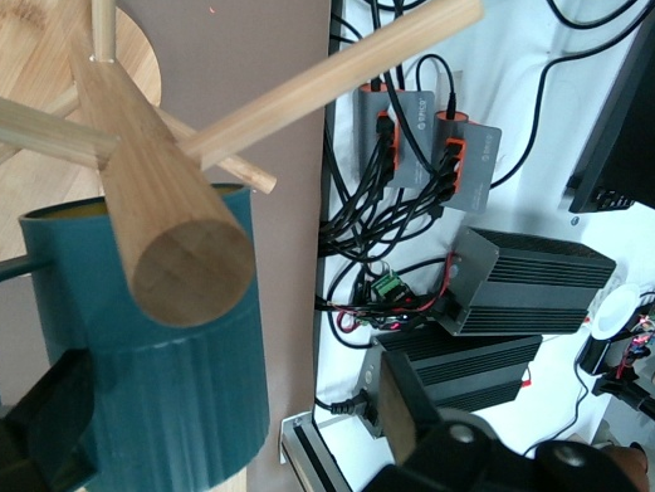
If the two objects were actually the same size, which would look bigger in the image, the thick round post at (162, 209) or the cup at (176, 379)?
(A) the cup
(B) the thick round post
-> B
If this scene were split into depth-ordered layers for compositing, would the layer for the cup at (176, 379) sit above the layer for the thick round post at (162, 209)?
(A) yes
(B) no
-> B
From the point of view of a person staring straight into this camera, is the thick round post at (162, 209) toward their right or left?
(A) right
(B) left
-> A
